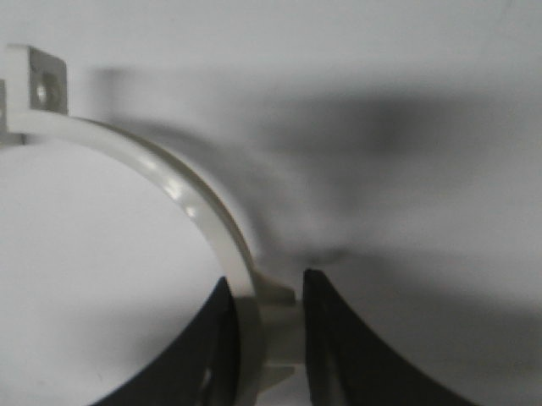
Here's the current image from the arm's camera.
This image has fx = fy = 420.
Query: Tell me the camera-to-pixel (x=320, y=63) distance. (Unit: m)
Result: 0.133 m.
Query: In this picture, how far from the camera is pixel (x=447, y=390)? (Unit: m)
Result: 0.063 m.
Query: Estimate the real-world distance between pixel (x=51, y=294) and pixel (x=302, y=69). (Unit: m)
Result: 0.114 m.
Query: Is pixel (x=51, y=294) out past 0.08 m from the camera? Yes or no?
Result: Yes.
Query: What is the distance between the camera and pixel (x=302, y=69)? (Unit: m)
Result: 0.134 m.
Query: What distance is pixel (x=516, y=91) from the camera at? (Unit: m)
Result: 0.132 m.
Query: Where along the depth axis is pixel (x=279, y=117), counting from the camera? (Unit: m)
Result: 0.135 m.
